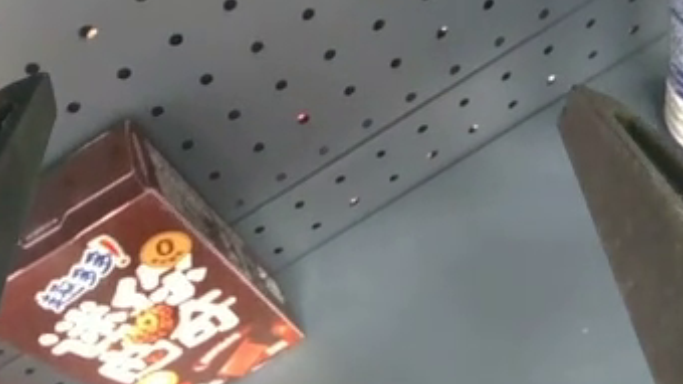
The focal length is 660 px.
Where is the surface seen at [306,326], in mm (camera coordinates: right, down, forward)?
(-20, 70, 353)

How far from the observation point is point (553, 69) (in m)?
0.359

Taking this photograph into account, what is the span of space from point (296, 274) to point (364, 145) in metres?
0.086

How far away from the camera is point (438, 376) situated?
319 mm

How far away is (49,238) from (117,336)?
0.215 ft

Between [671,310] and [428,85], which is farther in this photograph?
[428,85]

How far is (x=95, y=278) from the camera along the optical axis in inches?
9.81

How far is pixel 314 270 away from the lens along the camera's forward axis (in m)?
0.370

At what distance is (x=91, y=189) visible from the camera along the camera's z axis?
241mm

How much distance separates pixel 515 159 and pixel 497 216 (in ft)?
0.119

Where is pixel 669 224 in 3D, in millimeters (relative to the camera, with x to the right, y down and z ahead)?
(45, 4, 97)

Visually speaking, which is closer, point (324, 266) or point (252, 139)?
point (252, 139)

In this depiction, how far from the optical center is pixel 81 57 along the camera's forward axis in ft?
0.770

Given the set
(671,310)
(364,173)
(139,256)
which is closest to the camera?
(671,310)

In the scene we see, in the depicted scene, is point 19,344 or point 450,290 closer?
point 19,344

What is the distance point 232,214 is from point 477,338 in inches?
5.17

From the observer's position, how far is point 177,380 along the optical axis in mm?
323

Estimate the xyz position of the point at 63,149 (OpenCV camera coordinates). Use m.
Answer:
(-0.116, -0.017, 0.259)

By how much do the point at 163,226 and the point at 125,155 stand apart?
3.1 centimetres

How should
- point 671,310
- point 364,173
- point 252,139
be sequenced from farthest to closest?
point 364,173 → point 252,139 → point 671,310

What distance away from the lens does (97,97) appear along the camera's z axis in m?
0.250

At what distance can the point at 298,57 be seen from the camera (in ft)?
0.922

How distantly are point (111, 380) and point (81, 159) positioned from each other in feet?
0.364
